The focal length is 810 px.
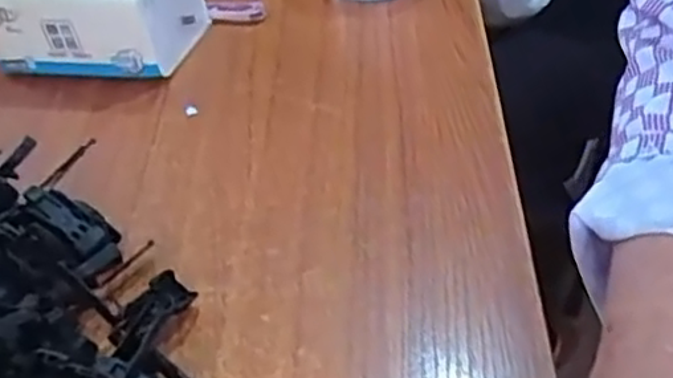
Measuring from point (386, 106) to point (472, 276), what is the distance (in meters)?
0.16

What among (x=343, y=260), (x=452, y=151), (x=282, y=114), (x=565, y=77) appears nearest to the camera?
(x=343, y=260)

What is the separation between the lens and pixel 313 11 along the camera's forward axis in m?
0.64

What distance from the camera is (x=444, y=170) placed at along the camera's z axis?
0.48 metres

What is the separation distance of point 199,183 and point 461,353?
0.20m

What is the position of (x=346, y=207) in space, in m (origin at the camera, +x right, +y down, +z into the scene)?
(0.006, 0.011, 0.475)

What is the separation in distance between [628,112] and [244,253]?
0.725 ft

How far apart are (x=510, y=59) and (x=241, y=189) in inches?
14.73

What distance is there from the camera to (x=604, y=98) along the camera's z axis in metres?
0.79

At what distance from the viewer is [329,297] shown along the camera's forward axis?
1.386ft

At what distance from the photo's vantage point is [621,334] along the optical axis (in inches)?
10.22

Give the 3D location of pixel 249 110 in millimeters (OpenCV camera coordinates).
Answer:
(-58, -53, 558)

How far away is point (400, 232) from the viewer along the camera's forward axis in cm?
45.1

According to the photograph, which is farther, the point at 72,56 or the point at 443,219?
the point at 72,56

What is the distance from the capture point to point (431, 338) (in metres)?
0.39

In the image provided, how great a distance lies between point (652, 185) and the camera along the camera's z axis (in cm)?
29.1

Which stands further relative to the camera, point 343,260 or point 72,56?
point 72,56

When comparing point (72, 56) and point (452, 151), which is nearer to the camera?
point (452, 151)

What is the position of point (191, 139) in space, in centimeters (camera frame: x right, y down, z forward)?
(-9.3, -3.2, 53.8)

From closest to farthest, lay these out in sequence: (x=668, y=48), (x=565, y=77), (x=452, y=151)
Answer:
(x=668, y=48)
(x=452, y=151)
(x=565, y=77)

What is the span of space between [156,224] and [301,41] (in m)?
0.20

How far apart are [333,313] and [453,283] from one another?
64 millimetres

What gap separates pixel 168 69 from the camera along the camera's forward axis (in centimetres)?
59.8
